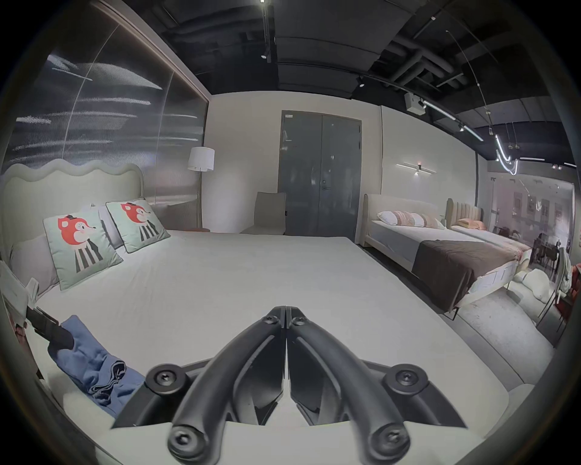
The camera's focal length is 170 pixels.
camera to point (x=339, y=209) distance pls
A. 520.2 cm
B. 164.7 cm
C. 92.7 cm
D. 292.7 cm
D
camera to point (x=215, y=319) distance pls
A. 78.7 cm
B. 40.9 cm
B
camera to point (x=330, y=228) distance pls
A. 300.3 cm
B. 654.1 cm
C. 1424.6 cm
A
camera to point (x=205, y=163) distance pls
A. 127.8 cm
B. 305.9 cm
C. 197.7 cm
C
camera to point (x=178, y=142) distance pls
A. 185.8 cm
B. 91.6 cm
A
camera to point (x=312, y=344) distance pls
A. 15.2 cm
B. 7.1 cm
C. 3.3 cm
B
